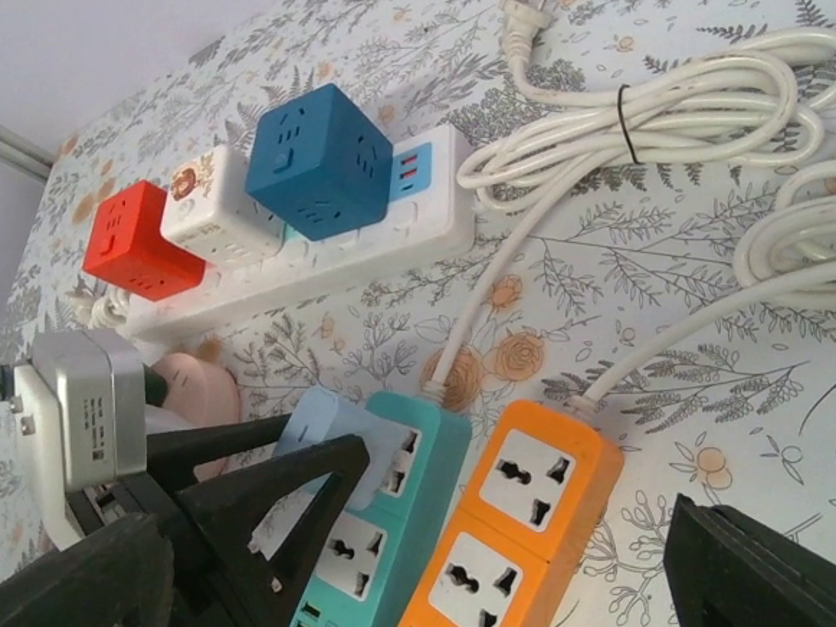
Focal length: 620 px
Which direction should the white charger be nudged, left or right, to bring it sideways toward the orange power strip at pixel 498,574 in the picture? Right.
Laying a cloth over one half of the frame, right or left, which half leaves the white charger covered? Left.
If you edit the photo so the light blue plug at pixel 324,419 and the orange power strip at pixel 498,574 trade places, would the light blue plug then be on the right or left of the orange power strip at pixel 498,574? Right.
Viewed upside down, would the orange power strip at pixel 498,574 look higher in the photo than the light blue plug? Yes.
